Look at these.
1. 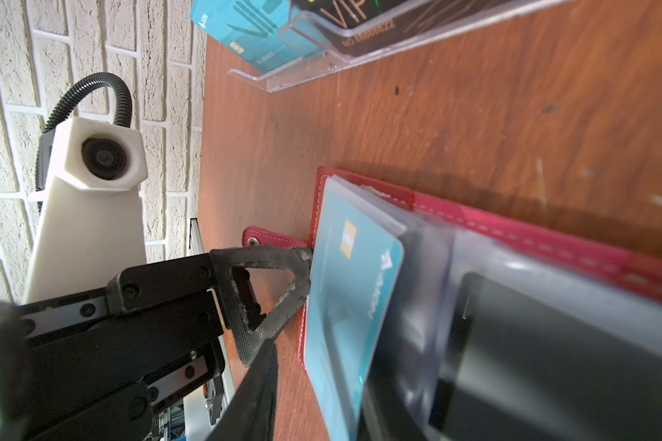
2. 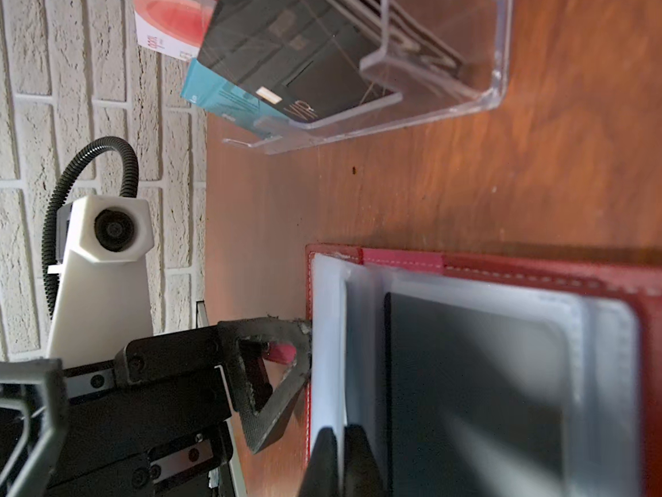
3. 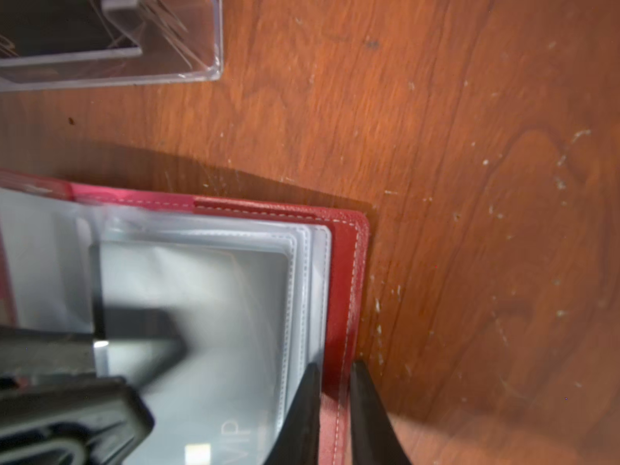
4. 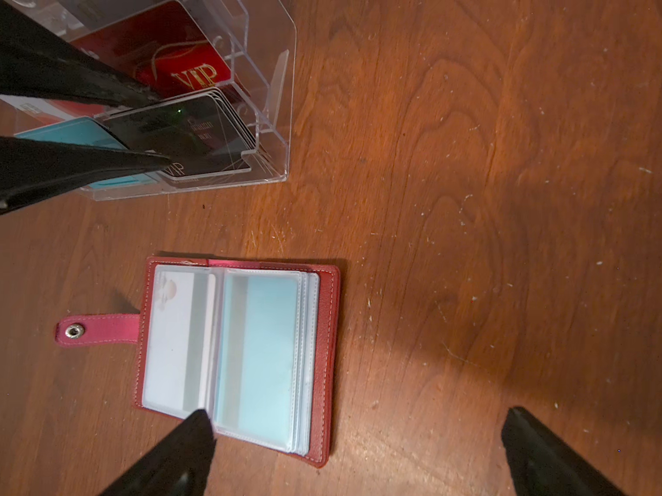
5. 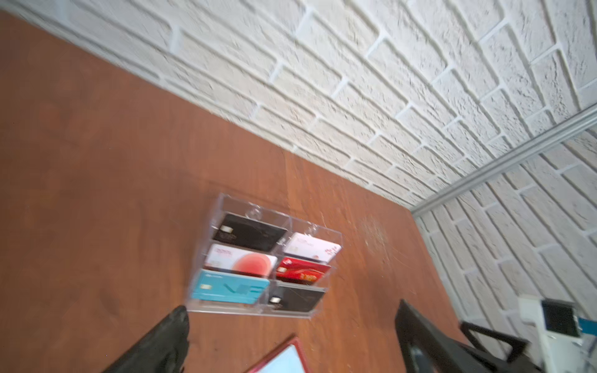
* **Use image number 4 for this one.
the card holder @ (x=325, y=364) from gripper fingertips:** 75mm
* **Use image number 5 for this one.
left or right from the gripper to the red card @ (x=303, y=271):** right
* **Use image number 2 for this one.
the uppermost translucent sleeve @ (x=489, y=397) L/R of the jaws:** right
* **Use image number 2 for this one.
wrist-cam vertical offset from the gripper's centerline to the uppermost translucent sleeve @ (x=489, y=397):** up by 17mm
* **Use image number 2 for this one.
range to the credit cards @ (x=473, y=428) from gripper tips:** 33mm
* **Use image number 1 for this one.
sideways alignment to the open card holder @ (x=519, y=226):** right by 47mm
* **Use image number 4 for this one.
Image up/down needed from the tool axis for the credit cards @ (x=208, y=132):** up
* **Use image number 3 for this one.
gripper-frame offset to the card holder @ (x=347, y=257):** right by 5mm, up by 38mm, forward by 14mm
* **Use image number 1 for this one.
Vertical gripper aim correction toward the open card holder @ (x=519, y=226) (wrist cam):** up
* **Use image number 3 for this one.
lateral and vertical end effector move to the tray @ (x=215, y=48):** left by 39mm, up by 98mm
